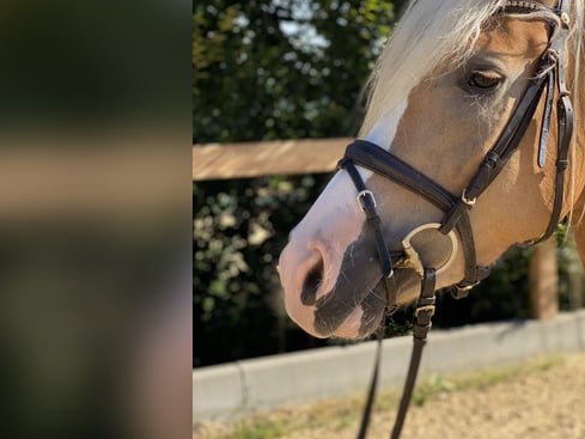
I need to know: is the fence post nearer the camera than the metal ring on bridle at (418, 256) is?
No.
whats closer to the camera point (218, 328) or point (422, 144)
Point (422, 144).
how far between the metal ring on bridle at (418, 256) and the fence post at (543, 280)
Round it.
~2.3 m.
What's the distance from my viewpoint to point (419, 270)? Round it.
~1.4 m.
